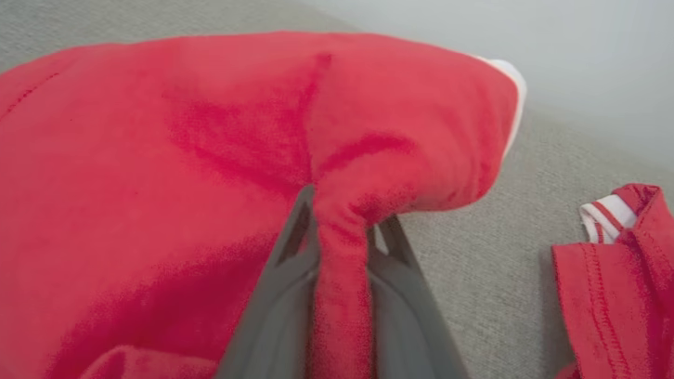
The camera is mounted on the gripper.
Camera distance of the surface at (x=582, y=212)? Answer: 8.8in
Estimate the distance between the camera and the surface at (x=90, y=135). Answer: 5.7in
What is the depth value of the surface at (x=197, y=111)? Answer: 5.6in
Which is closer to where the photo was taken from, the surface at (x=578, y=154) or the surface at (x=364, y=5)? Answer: the surface at (x=578, y=154)
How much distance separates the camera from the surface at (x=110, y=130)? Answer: 5.7in
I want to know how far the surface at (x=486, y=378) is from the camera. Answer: 6.4in
